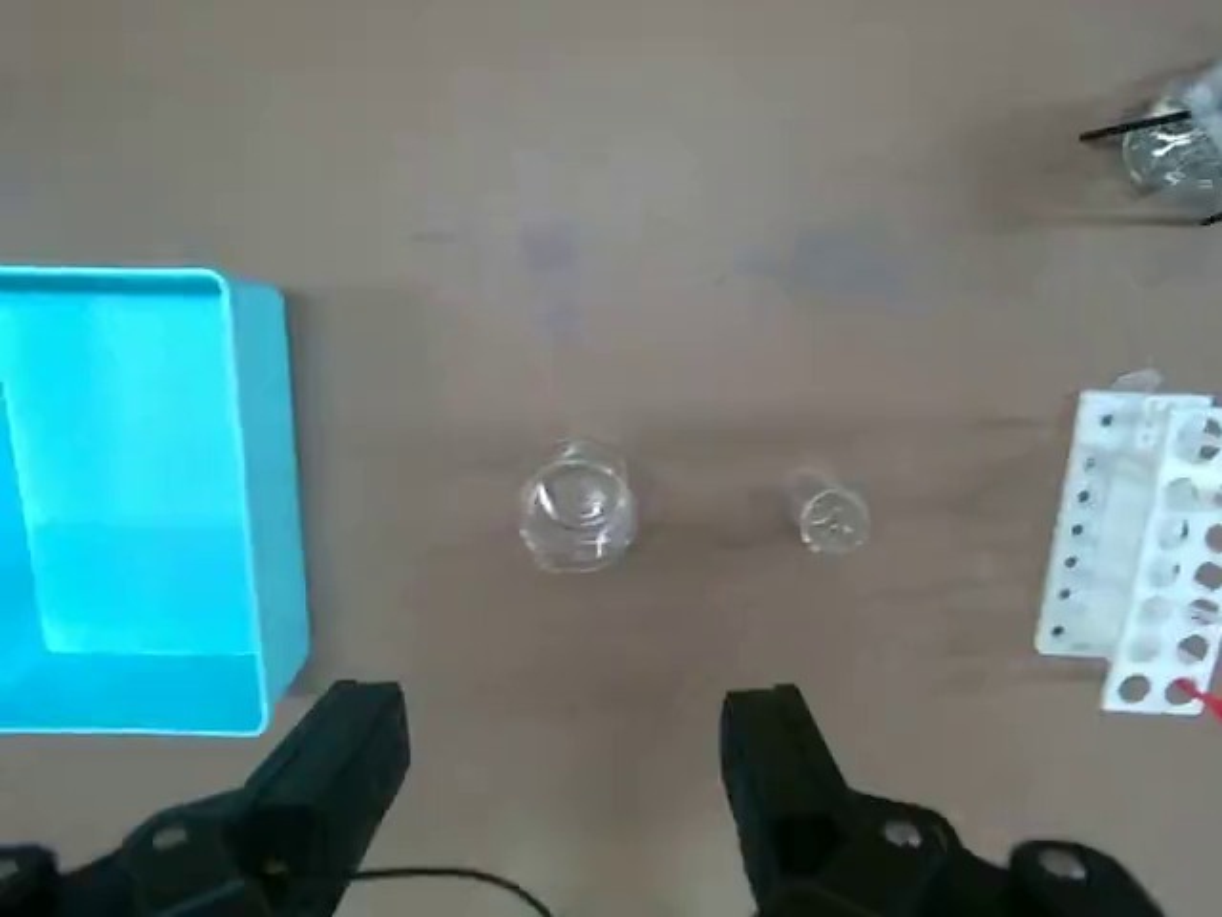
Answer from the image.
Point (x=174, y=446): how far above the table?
0.0 inches

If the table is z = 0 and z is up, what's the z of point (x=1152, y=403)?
0.7 inches

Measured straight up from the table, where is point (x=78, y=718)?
3.6 inches

